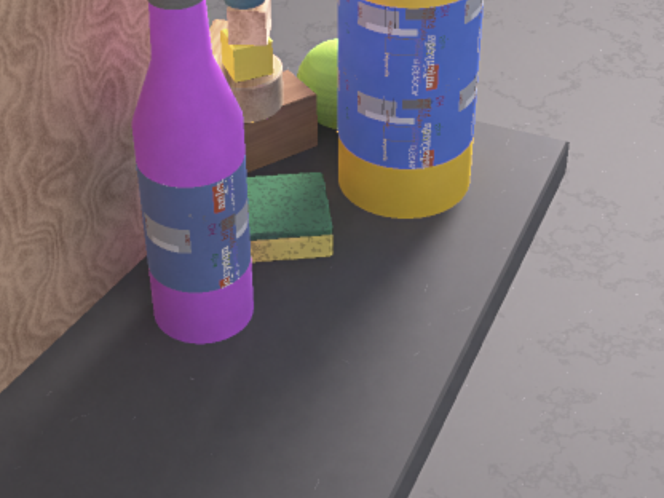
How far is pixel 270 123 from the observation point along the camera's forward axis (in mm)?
881

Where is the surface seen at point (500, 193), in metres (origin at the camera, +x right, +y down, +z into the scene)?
(0.110, -0.036, 0.876)

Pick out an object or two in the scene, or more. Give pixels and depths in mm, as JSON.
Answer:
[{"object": "bottle", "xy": [190, 165], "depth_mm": 685}, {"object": "cube", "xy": [249, 24], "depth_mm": 825}]

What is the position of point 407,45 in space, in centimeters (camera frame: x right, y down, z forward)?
(4.4, -11.9, 77.3)

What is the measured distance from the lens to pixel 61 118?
0.70m

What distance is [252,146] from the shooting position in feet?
2.90

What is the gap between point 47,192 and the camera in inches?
28.12

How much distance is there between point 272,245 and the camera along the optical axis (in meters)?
0.81

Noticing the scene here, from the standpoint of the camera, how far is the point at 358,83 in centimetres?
80.5

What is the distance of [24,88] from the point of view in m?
0.67

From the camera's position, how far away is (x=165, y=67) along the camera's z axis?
66.5 centimetres
